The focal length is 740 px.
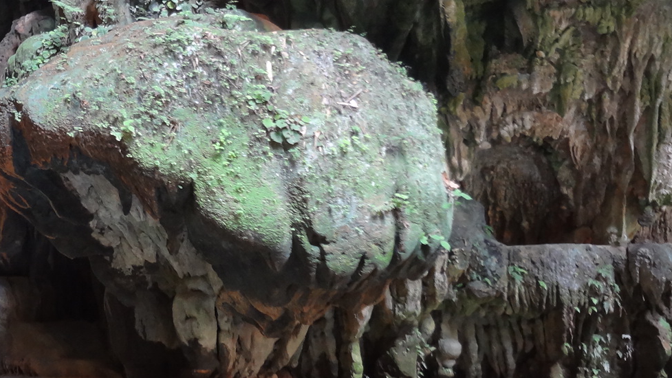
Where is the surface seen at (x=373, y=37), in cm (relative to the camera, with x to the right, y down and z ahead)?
(31, -132, 669)

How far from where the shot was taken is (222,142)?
4.74 metres

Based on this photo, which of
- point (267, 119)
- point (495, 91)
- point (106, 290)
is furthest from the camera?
point (495, 91)

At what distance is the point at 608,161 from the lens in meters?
8.29

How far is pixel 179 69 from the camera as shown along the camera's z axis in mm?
4973

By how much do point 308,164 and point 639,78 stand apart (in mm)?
4571

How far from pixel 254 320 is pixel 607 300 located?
3.93 metres

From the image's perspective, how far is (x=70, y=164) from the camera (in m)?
4.97

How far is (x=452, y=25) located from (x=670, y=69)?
8.81ft

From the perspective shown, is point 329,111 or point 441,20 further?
point 441,20

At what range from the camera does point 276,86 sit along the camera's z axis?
5000 mm

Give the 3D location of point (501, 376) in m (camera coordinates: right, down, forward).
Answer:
(1.68, 1.93, 7.62)

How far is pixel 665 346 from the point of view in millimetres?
7416

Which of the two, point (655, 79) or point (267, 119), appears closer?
point (267, 119)

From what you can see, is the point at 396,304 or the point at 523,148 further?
the point at 523,148

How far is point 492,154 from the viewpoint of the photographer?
27.0ft

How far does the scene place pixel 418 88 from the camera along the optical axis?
5.66m

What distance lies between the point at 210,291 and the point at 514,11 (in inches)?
156

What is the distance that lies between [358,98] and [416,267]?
1.23m

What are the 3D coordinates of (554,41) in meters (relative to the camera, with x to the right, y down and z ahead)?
(2.07, -1.40, 7.48)

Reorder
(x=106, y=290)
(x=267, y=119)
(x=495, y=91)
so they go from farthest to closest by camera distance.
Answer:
(x=495, y=91), (x=106, y=290), (x=267, y=119)

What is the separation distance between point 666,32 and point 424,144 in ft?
12.9

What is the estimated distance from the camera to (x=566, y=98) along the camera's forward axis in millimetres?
7766
